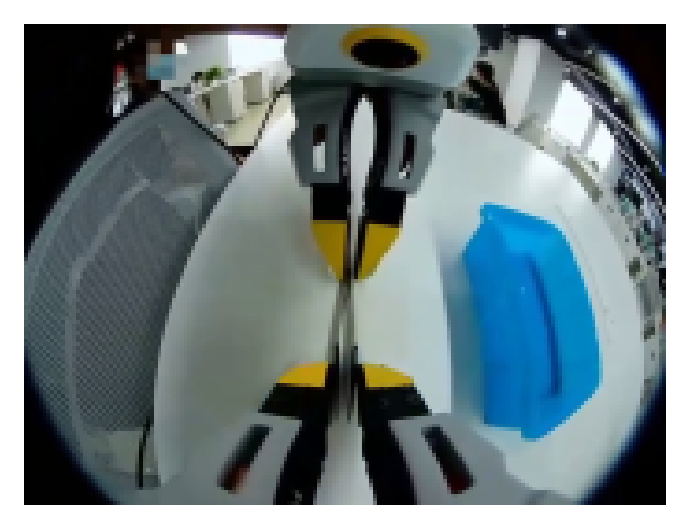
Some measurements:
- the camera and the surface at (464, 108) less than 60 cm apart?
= no
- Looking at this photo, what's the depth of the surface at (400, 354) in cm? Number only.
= 12.8
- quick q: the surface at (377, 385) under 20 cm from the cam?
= yes
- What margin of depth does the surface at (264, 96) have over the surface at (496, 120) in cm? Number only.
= 146.3
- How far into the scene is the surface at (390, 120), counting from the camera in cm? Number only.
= 9.0
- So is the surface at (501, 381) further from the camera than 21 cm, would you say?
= no
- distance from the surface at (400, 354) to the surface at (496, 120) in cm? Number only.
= 232.6
